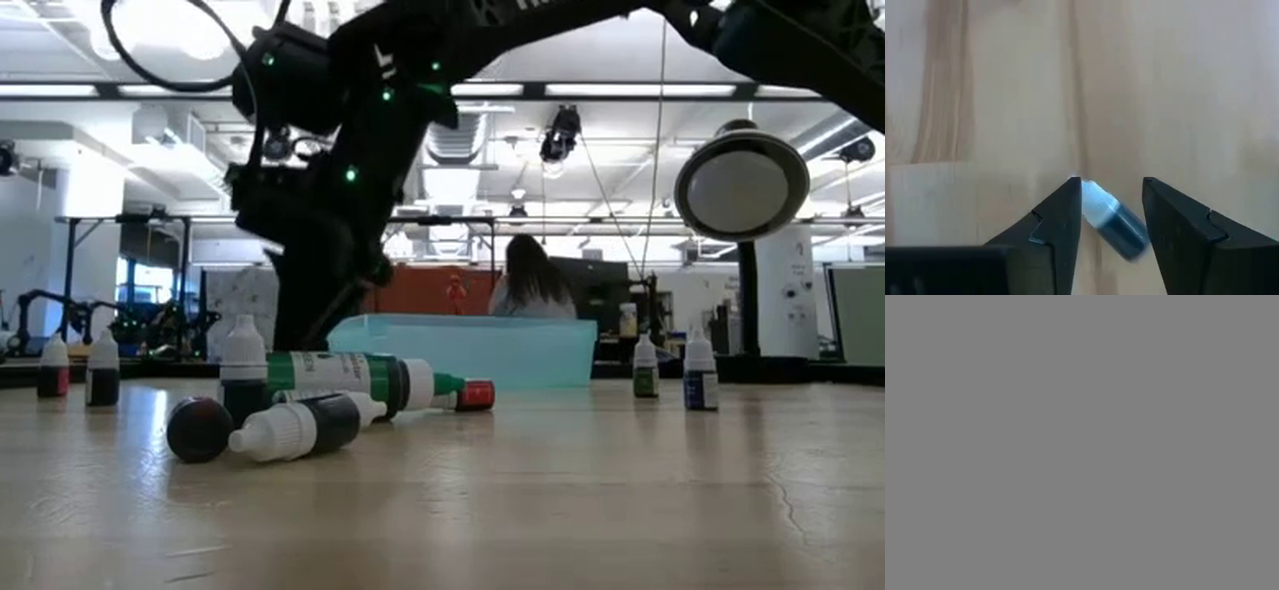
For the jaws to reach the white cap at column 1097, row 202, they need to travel one centimetre left, two centimetres down and two centimetres forward.
